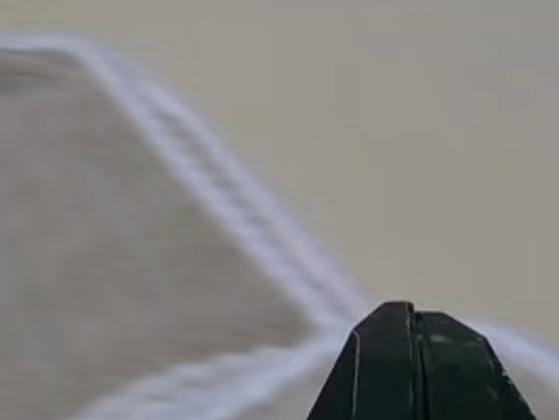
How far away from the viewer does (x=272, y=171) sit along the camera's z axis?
0.886 feet

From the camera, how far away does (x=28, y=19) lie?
35.4 centimetres

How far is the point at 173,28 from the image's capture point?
0.345 m

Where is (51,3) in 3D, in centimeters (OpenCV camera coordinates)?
(-9.7, -8.8, 36.6)

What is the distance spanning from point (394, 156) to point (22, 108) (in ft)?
0.429

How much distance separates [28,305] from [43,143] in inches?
2.95

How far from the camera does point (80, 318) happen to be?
0.218m

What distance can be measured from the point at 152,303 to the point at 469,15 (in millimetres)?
202

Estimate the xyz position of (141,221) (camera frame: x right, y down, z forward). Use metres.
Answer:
(-0.040, 0.004, 0.248)

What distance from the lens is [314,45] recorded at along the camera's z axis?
333 mm

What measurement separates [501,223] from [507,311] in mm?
37

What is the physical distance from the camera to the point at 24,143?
28.0 centimetres

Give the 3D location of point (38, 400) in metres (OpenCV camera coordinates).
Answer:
(-0.057, 0.046, 0.198)

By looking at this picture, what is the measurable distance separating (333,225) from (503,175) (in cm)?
6.1

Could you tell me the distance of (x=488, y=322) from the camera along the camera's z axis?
0.714ft

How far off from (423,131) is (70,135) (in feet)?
0.391

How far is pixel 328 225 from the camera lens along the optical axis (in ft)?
0.817

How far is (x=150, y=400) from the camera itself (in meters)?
0.196
